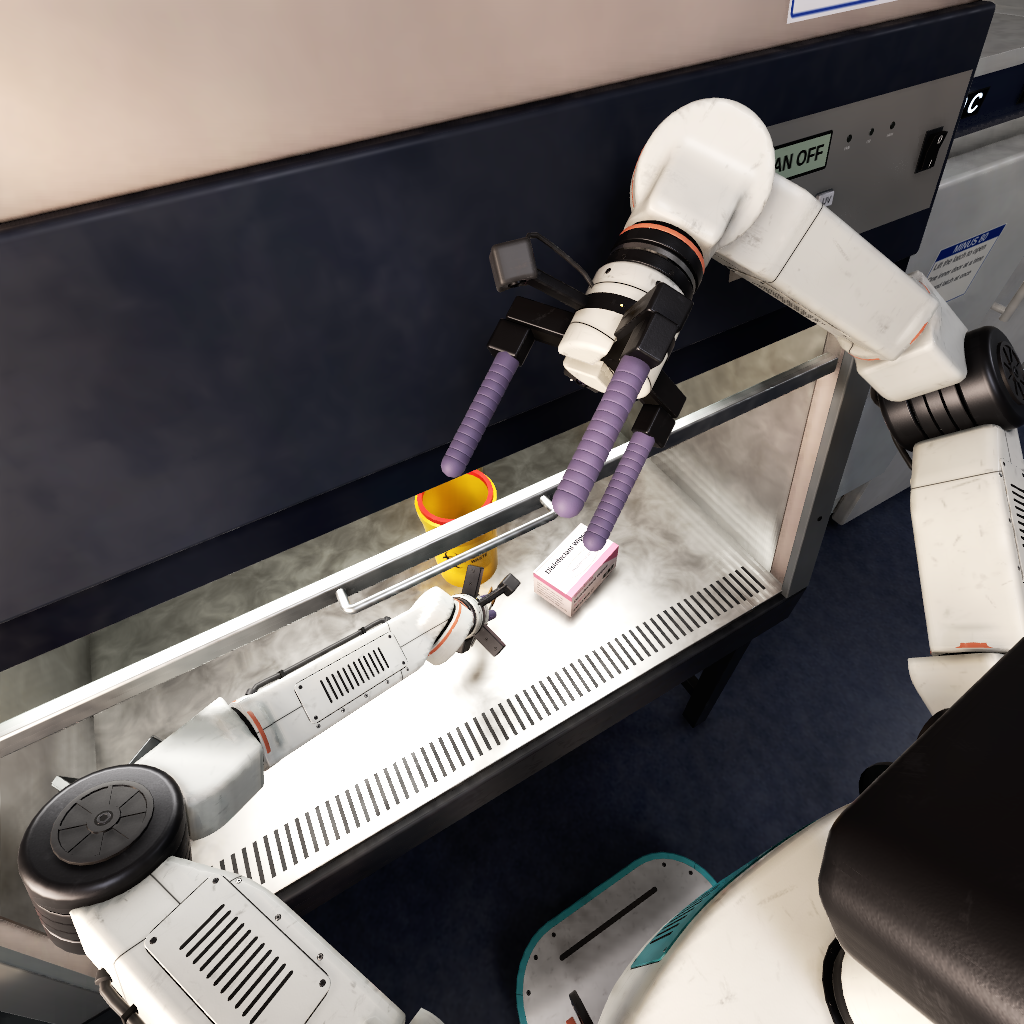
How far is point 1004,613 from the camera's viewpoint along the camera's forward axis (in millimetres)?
472

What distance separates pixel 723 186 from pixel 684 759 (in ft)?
5.358

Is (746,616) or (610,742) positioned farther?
(610,742)

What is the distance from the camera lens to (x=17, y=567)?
15.20 inches

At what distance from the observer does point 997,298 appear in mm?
1443

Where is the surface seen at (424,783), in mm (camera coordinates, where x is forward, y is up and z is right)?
(874, -425, -137)

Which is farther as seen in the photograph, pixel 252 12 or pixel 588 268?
pixel 588 268

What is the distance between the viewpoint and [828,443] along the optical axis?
2.736 feet

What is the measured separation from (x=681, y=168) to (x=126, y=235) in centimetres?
33.3

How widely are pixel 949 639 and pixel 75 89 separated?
73.2cm

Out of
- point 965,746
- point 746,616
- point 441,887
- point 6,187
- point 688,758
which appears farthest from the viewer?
point 688,758

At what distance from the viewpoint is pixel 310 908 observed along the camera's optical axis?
2.851 ft

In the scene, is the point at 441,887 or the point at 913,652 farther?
the point at 913,652

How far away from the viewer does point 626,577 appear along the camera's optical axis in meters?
1.100

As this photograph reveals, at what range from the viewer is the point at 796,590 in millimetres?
1063

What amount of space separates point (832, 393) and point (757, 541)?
1.176ft

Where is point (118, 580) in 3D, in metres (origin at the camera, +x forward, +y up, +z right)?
(0.433, -0.053, -0.305)

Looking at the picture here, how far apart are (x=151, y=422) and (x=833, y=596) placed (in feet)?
6.974

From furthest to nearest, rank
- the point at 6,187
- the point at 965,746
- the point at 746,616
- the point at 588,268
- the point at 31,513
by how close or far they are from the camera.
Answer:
the point at 746,616, the point at 588,268, the point at 31,513, the point at 6,187, the point at 965,746

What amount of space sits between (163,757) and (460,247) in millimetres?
499

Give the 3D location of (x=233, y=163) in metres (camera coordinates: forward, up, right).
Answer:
(0.335, 0.209, -0.167)

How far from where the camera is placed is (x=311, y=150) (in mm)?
350

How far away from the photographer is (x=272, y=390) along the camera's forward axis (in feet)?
1.325
